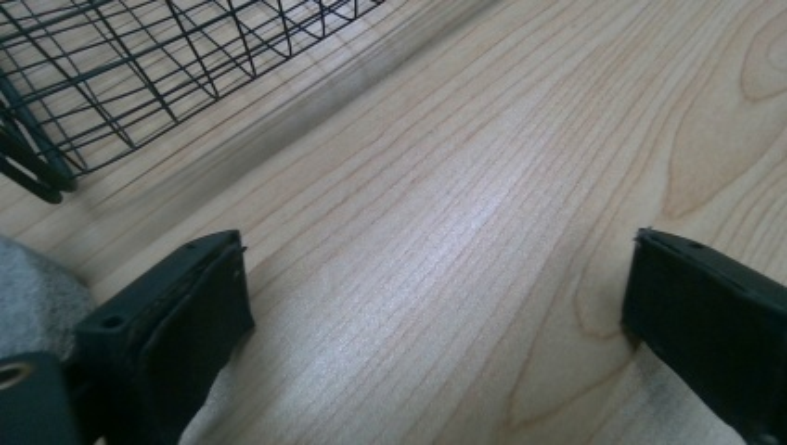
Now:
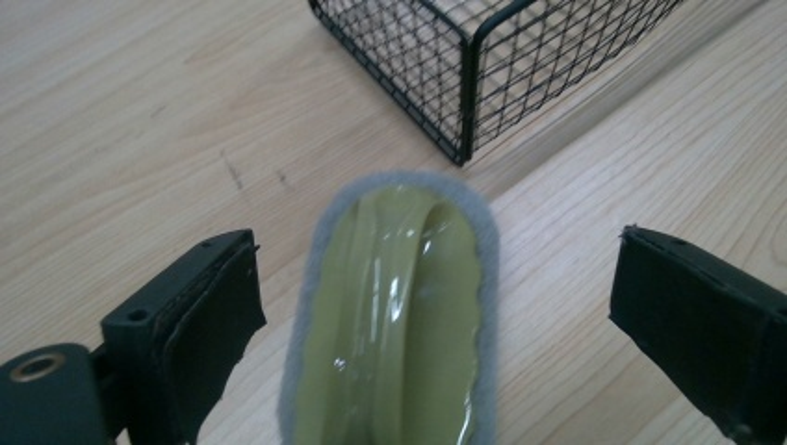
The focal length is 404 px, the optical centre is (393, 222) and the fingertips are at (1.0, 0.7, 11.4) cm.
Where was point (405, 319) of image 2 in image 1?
out of view
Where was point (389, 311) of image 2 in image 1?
out of view
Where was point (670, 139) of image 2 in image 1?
[436, 137]
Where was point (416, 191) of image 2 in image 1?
out of view
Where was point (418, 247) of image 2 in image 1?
out of view
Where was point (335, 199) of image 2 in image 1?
out of view
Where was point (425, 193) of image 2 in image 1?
out of view
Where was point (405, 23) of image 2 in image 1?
out of view
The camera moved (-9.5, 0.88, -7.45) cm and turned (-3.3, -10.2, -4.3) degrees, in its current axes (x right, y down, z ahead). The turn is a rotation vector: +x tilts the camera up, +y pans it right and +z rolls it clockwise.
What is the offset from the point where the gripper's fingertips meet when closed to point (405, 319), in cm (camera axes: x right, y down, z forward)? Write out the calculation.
Match in image 1: out of view, so can't triangulate
Depth ≈ 11.9 cm
Right of the camera = (x − centre x) × depth ÷ focal length = (405 − 393) × 11.9 ÷ 404 = 0.4 cm
Down from the camera = (y − centre y) × depth ÷ focal length = (319 − 222) × 11.9 ÷ 404 = 2.9 cm
From the fingertips = (right, down, depth) − fingertips = (0.4, 2.9, 11.9) − (1.0, 0.7, 11.4) = (-0.6, 2.2, 0.5) cm
Would the fingertips close on that exact spot? no
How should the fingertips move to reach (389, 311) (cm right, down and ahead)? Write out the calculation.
Match in image 1: out of view, so can't triangulate
Depth ≈ 11.9 cm
Right of the camera = (x − centre x) × depth ÷ focal length = (389 − 393) × 11.9 ÷ 404 = -0.1 cm
Down from the camera = (y − centre y) × depth ÷ focal length = (311 − 222) × 11.9 ÷ 404 = 2.6 cm
From the fingertips = (right, down, depth) − fingertips = (-0.1, 2.6, 11.9) − (1.0, 0.7, 11.4) = (-1.1, 1.9, 0.5) cm
Would the fingertips close on that exact spot? no
